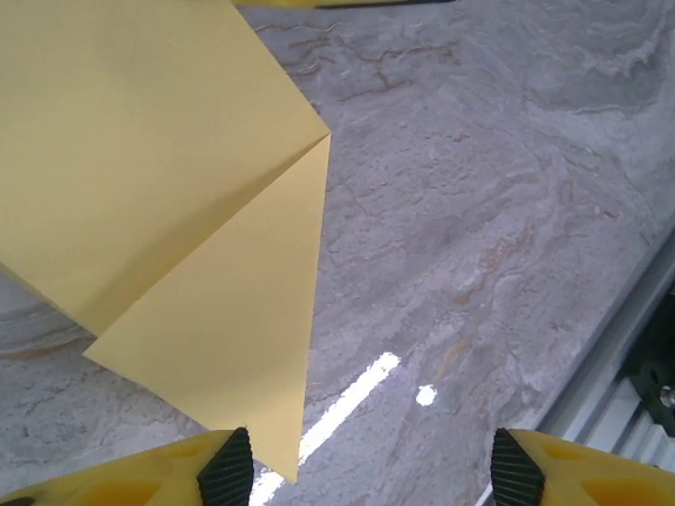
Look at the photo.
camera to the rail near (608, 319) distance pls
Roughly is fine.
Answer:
30 cm
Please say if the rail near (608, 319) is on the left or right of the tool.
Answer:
right
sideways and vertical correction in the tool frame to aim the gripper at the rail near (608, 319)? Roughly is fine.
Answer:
right: 16 cm; down: 8 cm
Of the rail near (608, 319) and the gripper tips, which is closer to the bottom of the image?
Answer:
the gripper tips
